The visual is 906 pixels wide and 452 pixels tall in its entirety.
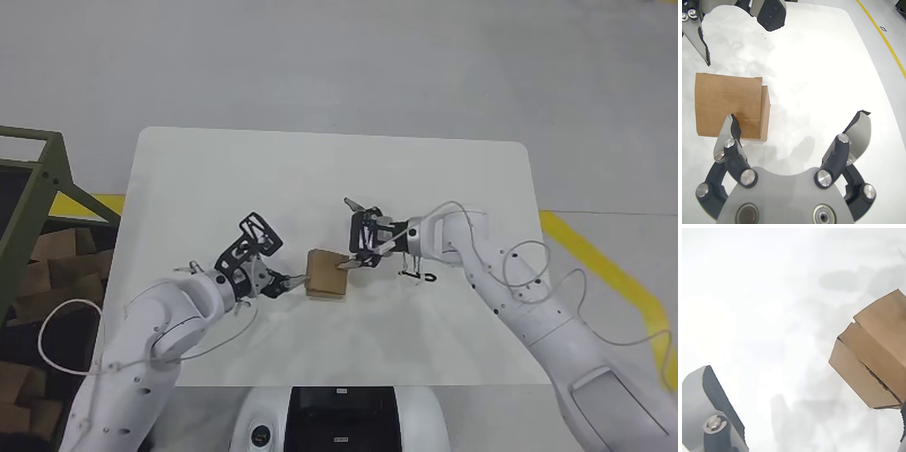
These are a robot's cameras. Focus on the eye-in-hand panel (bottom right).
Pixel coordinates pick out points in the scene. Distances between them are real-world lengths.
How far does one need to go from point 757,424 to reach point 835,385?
0.103 meters

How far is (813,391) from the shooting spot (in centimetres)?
22.4

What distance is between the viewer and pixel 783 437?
20.7 centimetres

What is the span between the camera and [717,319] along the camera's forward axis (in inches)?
10.58

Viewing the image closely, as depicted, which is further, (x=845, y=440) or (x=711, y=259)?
(x=711, y=259)

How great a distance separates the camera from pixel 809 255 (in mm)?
299

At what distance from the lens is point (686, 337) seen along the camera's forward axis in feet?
0.861

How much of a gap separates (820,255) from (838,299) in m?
0.079

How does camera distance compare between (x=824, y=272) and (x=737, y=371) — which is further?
(x=824, y=272)

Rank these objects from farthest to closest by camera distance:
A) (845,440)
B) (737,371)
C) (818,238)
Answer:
(818,238)
(737,371)
(845,440)

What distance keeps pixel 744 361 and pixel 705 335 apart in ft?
0.210

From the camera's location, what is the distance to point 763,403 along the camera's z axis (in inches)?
8.79

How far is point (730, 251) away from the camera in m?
0.309

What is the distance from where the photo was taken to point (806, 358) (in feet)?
0.787

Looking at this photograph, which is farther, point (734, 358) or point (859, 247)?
point (859, 247)

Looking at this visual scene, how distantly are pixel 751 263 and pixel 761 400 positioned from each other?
0.642 ft

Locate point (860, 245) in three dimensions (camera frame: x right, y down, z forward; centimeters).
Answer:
(10.3, -14.7, 30.1)

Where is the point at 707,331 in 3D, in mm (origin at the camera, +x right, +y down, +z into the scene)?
(-110, -10, 263)

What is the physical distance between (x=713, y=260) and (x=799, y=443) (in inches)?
11.03

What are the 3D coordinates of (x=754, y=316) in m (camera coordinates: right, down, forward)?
(-0.052, -0.031, 0.267)

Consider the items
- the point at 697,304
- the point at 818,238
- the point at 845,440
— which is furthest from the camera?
the point at 818,238

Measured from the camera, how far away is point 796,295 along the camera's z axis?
0.275 meters

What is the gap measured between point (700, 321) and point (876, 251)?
0.901ft
